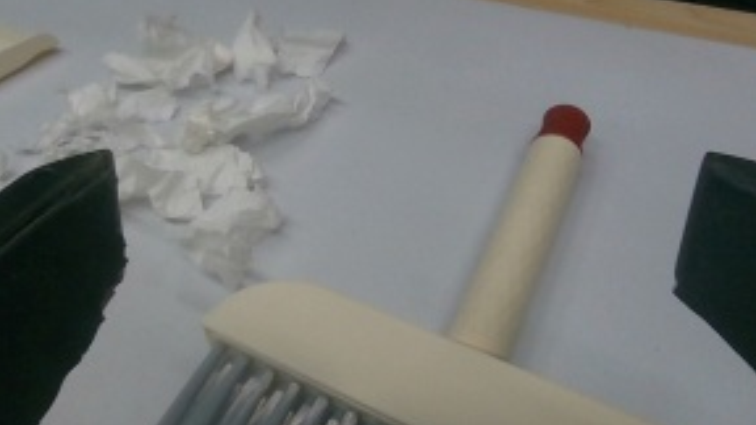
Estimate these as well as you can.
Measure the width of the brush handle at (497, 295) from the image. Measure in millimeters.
21
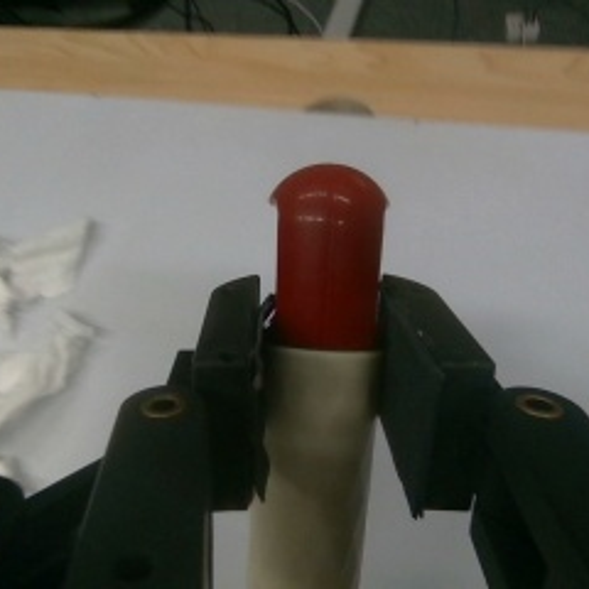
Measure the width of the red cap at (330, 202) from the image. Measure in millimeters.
17
